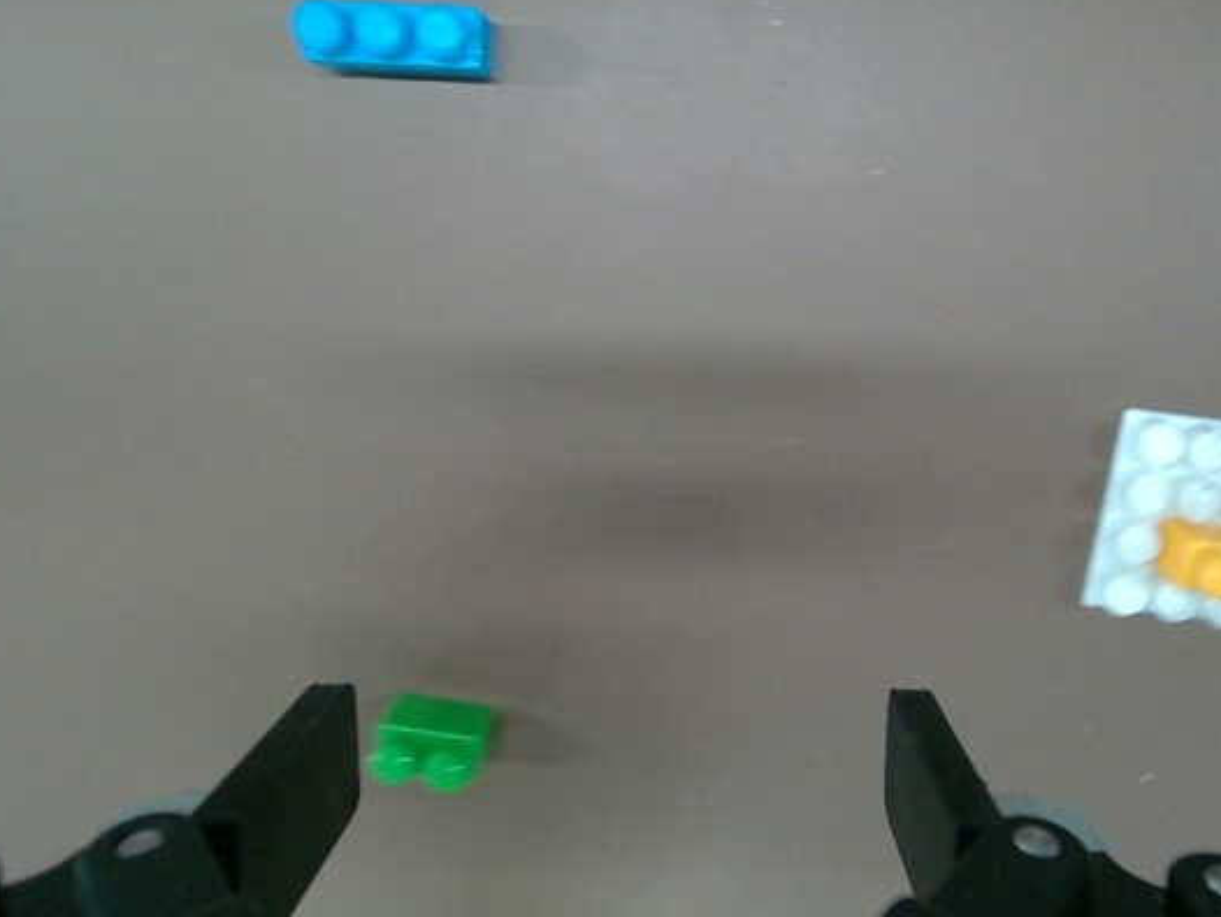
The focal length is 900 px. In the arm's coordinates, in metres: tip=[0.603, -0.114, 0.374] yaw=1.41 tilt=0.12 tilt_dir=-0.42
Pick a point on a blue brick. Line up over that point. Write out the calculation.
Blue brick: at (353, 35)
Spot straight below the gripper: (685, 341)
Gap right in the picture ≈ -0.171 m
Gap up in the picture ≈ 0.173 m
Picture right, in the arm's axes = (cos(yaw), sin(yaw)) = (cos(1.41), sin(1.41)) = (0.160, 0.987)
Picture up, in the arm's axes = (-sin(yaw), cos(yaw)) = (-0.987, 0.160)
Move = gap right * picture right + gap up * picture up = -0.171 * (0.160, 0.987) + 0.173 * (-0.987, 0.160) = (-0.198, -0.141) m
Goal = tip + move = (0.603, -0.114) + (-0.198, -0.141) = (0.405, -0.255) m
Length of the move = sqrt((-0.198)^2 + (-0.141)^2) = 0.243 m
Already lined up (within 0.02 m)? 0.243 >= 0.02, so no
